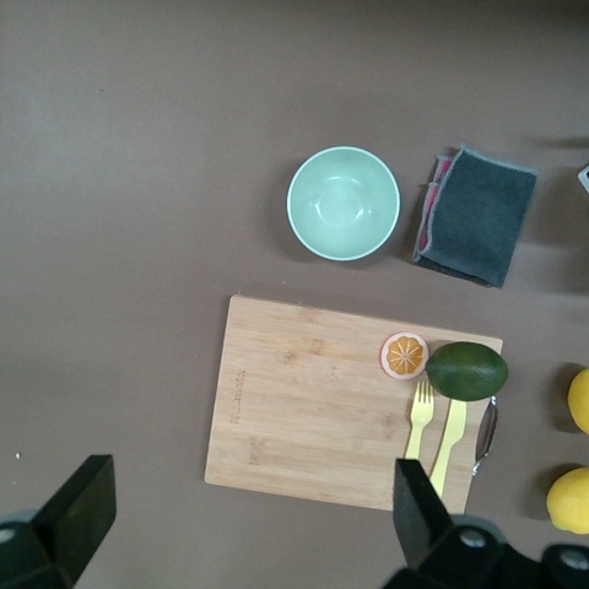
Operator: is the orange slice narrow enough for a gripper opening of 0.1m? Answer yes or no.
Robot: yes
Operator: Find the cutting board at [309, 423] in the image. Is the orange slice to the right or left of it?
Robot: right
